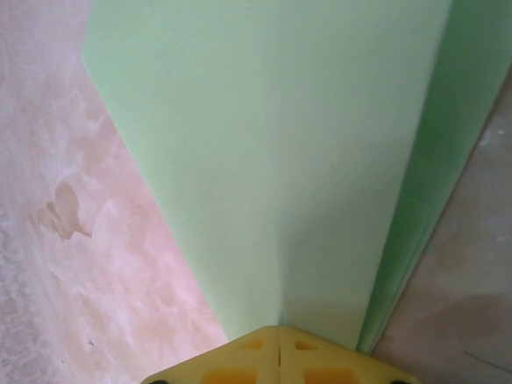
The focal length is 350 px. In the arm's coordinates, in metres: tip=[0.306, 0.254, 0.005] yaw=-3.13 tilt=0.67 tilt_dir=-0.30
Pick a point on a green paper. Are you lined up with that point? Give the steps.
Green paper: at (486, 30)
Where the gripper would land if lowered vertically: (283, 344)
Offset right in the image: about 0.040 m
Offset up in the image: about 0.072 m
Image right, in the arm's axes = (cos(yaw), sin(yaw)) = (cos(-3.13), sin(-3.13)) = (-1.000, -0.012)
Image up, in the arm's axes = (-sin(yaw), cos(yaw)) = (0.012, -1.000)
Move = offset right * image right + offset up * image up = 0.040 * (-1.000, -0.012) + 0.072 * (0.012, -1.000) = (-0.039, -0.072) m
Target = tip + move = (0.306, 0.254) + (-0.039, -0.072) = (0.267, 0.182) m
Distance to move = sqrt((-0.039)^2 + (-0.072)^2) = 0.082 m
Lined up (within 0.02 m)? 0.082 >= 0.02, so no
